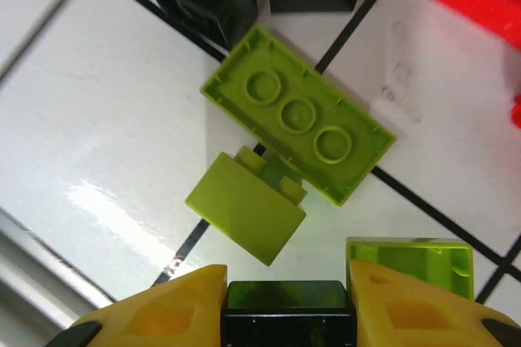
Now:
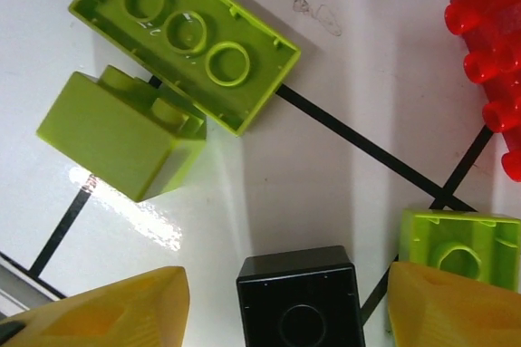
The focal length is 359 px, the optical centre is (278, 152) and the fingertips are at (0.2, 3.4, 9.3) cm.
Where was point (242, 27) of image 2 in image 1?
[345, 114]
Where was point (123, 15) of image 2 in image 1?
[244, 97]
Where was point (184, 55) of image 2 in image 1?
[294, 135]
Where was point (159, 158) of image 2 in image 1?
[290, 230]
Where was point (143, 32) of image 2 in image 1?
[259, 112]
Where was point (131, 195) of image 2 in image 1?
[264, 260]
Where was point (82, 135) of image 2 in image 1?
[226, 206]
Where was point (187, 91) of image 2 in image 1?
[297, 166]
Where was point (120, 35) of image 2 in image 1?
[239, 113]
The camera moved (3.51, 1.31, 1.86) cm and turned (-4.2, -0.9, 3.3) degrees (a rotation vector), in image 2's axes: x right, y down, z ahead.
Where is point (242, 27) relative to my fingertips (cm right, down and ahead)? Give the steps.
Match in image 1: (345, 114)
Lens distortion: small
With the camera's turn undone = (345, 114) rotated by (4.2, 0.9, -3.3) degrees = (349, 83)
Shift in x = 349 − 242 = 107 px
Pixels from centre = 349 − 278 = 71 px
Depth = (focal length × move right − pixels from centre × move ahead) ÷ shift = (359 × 3.51 − 71 × 1.86) ÷ 107 = (1260.09 − 132.06) ÷ 107 = 1128.03 ÷ 107 = 10.5 cm
Right of the camera = (x − centre x) × depth ÷ focal length = (242 − 278) × 10.5 ÷ 359 = -1.1 cm
Down from the camera = (y − centre y) × depth ÷ focal length = (27 − 152) × 10.5 ÷ 359 = -3.7 cm
Offset = (right, down, depth) − fingertips = (-1.1, -3.7, 10.5) − (0.2, 3.4, 9.3) = (-1.3, -7.1, 1.2) cm
Between the fingers? no
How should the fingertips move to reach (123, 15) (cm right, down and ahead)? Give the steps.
Match in image 1: (244, 97)
Lens distortion: small
With the camera's turn undone = (244, 97) rotated by (4.2, 0.9, -3.3) degrees = (245, 72)
Shift in x = 245 − 123 = 122 px
Pixels from centre = 245 − 278 = -33 px
Depth = (focal length × move right − pixels from centre × move ahead) ÷ shift = (359 × 3.51 − (-33) × 1.86) ÷ 122 = (1260.09 − (-61.38)) ÷ 122 = 1321.47 ÷ 122 = 10.8 cm
Right of the camera = (x − centre x) × depth ÷ focal length = (123 − 278) × 10.8 ÷ 359 = -4.7 cm
Down from the camera = (y − centre y) × depth ÷ focal length = (15 − 152) × 10.8 ÷ 359 = -4.1 cm
Offset = (right, down, depth) − fingertips = (-4.7, -4.1, 10.8) − (0.2, 3.4, 9.3) = (-4.9, -7.5, 1.5) cm
Between the fingers? no
